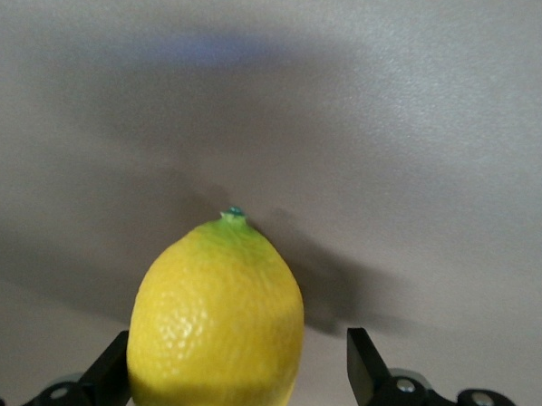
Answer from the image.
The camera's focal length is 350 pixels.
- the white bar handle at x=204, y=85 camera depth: Not visible.
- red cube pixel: Not visible.
- depth of the point at x=324, y=17: 0.12 meters.
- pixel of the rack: Not in frame.
- lemon in frame: Yes.
